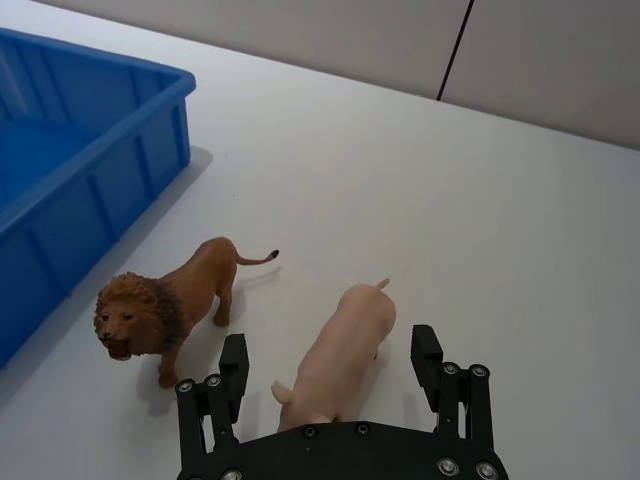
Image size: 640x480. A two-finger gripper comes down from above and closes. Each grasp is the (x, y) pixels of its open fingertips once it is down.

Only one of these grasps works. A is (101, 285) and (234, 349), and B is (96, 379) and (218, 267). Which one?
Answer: A

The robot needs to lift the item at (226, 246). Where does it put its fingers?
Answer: [[124, 269], [234, 358]]

